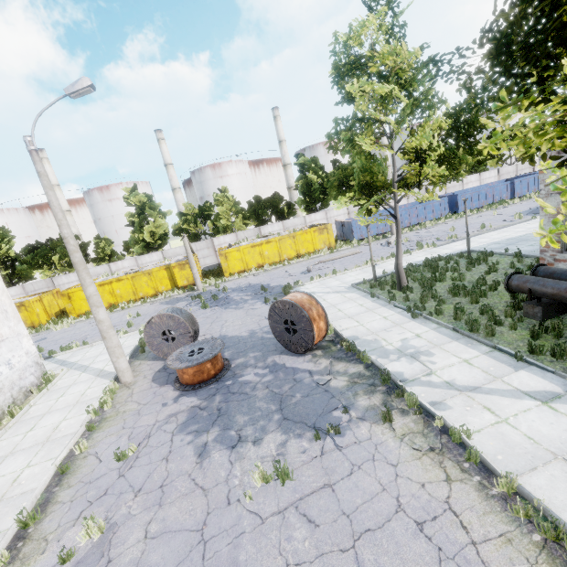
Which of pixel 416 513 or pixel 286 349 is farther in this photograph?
pixel 286 349

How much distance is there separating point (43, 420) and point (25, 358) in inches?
160

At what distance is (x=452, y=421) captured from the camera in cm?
609

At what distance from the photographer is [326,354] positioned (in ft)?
32.7

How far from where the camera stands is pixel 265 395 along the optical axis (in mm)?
8466

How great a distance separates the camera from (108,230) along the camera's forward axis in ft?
193

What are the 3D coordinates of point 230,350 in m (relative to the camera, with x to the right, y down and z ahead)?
(-2.20, 2.78, 12.03)

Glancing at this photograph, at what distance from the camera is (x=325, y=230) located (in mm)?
29857

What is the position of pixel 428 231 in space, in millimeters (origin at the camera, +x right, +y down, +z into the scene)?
(13449, -4765, 27162)

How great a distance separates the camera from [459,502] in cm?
455

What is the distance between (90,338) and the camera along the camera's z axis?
18667 mm

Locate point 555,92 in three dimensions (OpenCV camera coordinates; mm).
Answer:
(3531, -2470, 3819)

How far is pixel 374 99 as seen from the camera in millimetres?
11469

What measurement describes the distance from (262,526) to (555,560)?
160 inches

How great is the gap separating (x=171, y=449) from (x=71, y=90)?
36.4 feet

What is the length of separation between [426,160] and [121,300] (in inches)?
1035

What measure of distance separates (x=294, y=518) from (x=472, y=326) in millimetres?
7537

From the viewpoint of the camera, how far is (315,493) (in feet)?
17.2

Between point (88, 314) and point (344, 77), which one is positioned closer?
point (344, 77)

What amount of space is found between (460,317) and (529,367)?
9.90 ft

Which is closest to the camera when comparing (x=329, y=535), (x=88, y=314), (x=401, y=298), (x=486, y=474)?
(x=329, y=535)

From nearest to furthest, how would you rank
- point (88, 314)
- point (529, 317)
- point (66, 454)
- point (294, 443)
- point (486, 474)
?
point (486, 474) → point (294, 443) → point (66, 454) → point (529, 317) → point (88, 314)

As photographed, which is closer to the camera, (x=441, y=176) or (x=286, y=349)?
(x=286, y=349)
